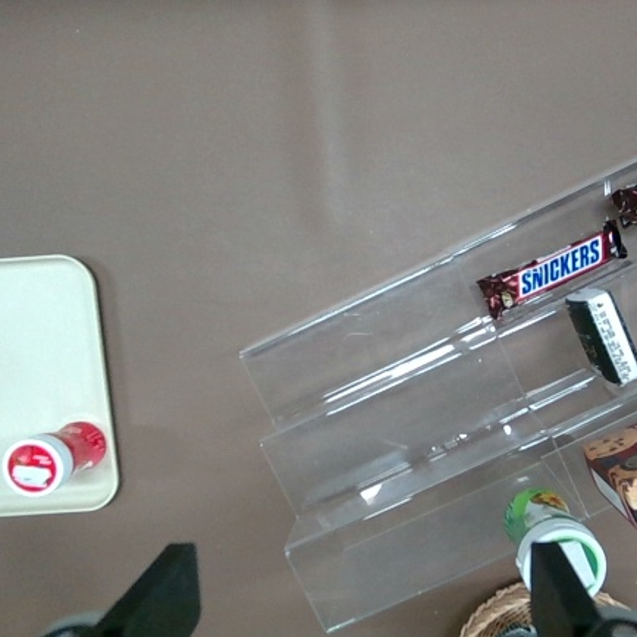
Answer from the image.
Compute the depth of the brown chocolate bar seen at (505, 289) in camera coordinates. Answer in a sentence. The camera is 50.7 cm from the brown chocolate bar seen at (505, 289).
